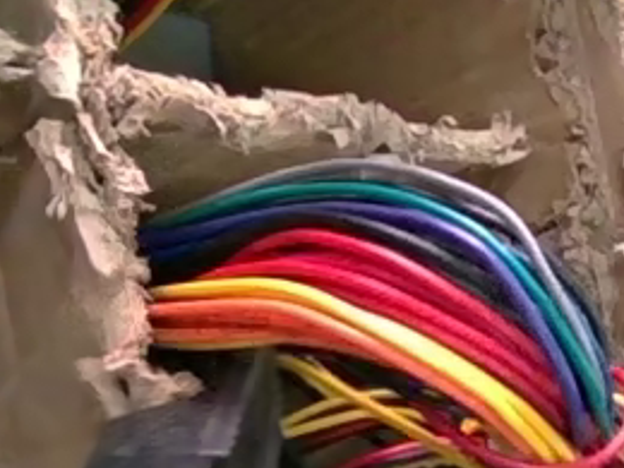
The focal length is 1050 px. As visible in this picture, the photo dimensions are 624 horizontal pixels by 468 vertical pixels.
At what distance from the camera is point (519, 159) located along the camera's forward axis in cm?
19.2

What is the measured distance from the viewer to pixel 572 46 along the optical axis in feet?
0.611

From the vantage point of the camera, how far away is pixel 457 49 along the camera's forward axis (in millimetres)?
204

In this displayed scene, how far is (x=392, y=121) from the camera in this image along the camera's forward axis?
177mm

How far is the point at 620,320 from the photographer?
178 millimetres

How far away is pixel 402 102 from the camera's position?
214 mm

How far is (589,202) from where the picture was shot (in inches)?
7.19

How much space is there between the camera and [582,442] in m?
0.149
